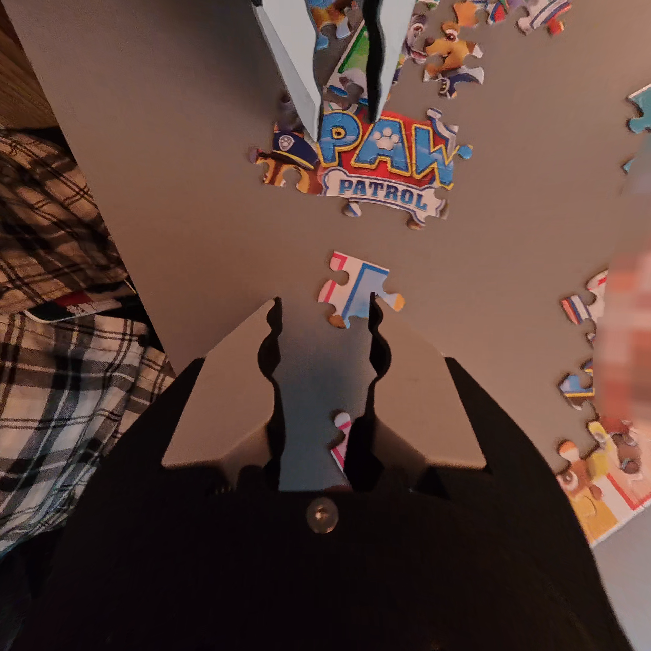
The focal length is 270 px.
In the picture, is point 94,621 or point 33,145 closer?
point 94,621

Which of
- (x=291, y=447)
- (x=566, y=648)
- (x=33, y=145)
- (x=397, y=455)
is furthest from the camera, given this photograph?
(x=33, y=145)

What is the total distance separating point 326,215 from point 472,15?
0.568 ft

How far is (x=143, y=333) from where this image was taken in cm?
25.6

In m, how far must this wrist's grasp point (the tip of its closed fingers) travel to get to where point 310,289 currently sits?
0.02

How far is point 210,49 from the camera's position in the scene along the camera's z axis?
17.8 centimetres

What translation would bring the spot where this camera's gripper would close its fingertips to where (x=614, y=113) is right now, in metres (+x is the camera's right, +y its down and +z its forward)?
(0.188, -0.124, 0.026)

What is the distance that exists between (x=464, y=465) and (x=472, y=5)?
0.29 metres

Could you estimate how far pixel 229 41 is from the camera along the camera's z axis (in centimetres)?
17.9

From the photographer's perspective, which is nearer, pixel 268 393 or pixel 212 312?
pixel 268 393

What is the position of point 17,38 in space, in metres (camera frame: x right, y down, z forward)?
(-0.551, -0.513, 0.488)

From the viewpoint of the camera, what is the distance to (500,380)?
15.8cm

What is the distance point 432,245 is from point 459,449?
133 millimetres

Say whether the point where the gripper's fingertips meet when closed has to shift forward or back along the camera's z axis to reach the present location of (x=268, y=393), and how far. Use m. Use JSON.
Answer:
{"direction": "back", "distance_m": 0.074}

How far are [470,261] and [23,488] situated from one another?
0.33 meters

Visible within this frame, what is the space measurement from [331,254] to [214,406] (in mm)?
117

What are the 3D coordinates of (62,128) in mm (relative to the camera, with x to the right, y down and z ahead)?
(-164, -123, 170)

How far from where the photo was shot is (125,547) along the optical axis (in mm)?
48

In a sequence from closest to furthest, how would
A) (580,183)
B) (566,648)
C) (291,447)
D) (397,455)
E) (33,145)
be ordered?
(566,648)
(397,455)
(291,447)
(580,183)
(33,145)

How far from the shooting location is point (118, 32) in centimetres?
17.8

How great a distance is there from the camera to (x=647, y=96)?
0.18 meters

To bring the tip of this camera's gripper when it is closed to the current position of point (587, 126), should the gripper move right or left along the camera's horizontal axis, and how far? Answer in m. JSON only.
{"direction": "right", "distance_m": 0.169}

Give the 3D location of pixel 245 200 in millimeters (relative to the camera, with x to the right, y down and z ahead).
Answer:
(-49, -77, 168)

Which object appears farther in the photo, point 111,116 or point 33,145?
point 33,145

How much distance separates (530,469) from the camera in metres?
0.06

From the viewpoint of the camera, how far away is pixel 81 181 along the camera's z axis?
0.28 meters

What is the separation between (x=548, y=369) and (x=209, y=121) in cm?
25.6
